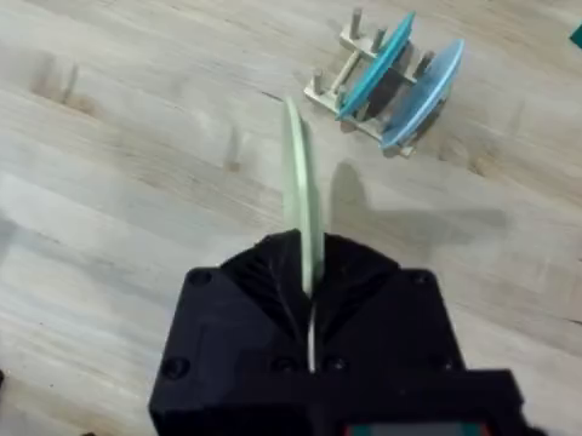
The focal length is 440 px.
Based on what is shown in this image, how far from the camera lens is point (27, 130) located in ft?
1.607

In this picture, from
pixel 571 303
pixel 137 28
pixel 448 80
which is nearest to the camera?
pixel 448 80

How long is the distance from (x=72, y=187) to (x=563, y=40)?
539 millimetres

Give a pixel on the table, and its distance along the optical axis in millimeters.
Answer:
[95,182], 482 millimeters

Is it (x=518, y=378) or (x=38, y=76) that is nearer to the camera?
(x=518, y=378)

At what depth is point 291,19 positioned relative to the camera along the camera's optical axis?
0.469 meters

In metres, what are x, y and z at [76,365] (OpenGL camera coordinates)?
(-0.227, -0.156, -0.481)

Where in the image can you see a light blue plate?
(422, 90)

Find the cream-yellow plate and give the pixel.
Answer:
(300, 182)

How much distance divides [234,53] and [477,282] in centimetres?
34.9

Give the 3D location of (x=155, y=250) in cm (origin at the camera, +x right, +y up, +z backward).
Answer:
(-14.3, -3.4, -47.6)

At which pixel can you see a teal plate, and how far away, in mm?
[380, 61], 345 mm

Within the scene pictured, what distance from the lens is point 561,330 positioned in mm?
440

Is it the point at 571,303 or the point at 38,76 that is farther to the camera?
the point at 38,76

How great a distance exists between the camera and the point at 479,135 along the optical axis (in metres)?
0.450

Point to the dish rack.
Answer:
(355, 74)

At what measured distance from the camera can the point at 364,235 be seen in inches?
18.06

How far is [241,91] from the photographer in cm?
47.2

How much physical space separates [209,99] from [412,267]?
0.911ft

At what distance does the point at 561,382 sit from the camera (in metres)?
0.439

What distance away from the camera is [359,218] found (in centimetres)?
45.9

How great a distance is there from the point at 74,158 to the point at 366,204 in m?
0.317
